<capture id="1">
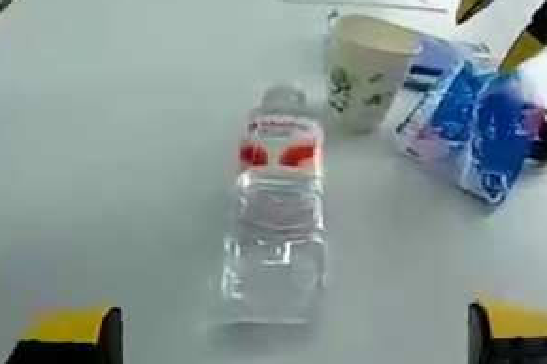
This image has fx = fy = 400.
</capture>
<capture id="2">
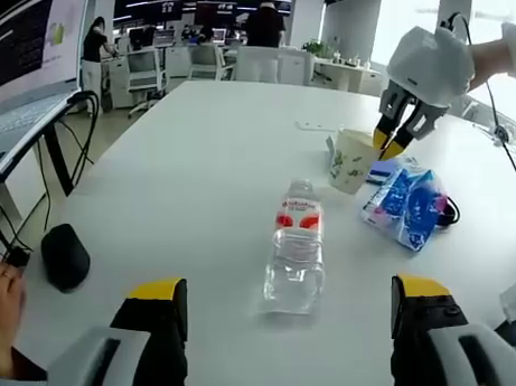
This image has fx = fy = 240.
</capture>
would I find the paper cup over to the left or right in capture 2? Right.
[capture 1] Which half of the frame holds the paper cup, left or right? Right.
